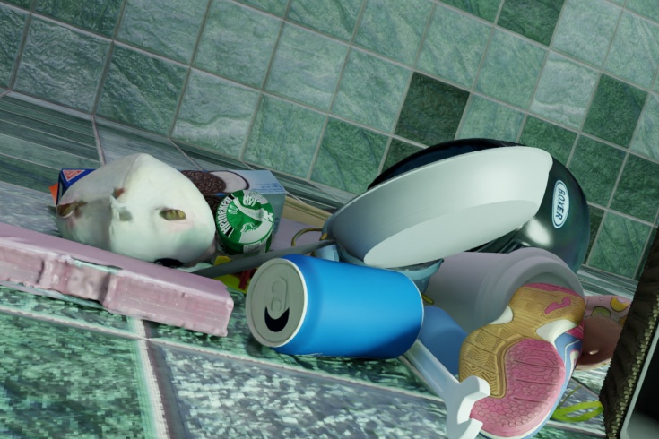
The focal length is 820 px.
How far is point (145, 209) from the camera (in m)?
0.696
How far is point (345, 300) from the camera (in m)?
0.646
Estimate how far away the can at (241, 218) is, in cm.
77.5
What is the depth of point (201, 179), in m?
0.818
